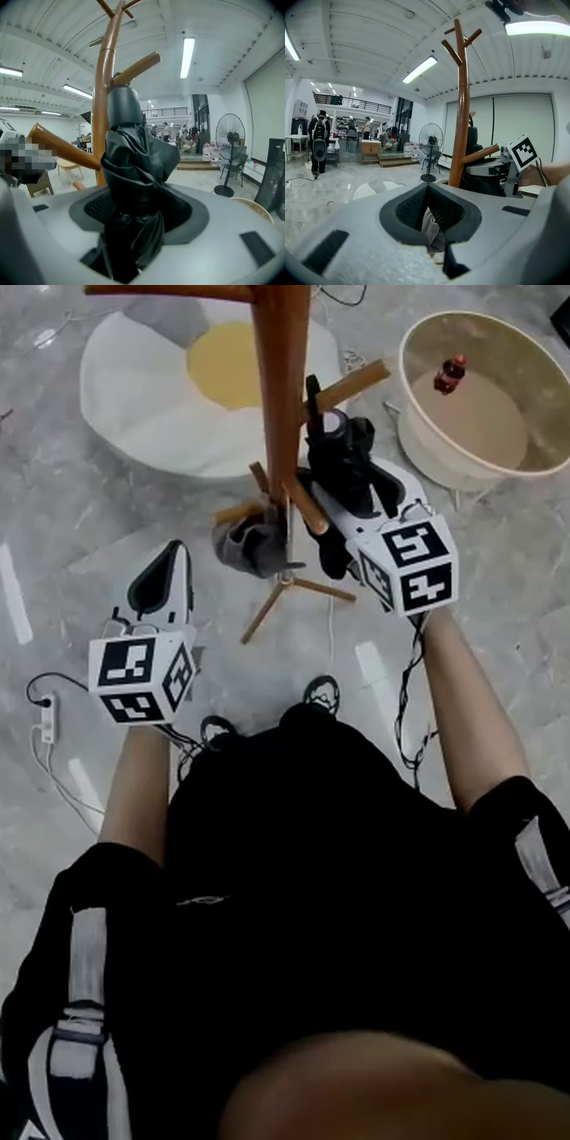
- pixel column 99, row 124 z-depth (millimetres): 114
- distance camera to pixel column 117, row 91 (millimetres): 95
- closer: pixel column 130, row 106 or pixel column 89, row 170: pixel column 130, row 106
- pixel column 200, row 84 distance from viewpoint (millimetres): 2412
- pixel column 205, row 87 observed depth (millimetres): 2478
